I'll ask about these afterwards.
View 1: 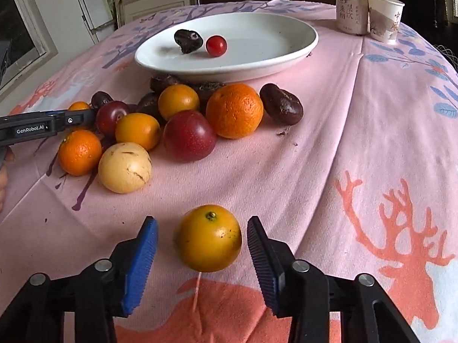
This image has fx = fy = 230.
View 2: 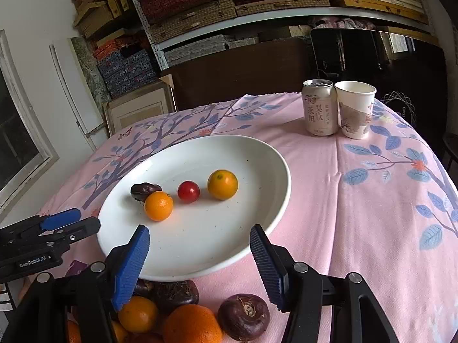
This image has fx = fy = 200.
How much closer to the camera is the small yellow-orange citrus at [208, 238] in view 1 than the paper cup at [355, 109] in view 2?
11 centimetres
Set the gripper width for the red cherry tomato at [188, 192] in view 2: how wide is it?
3 centimetres
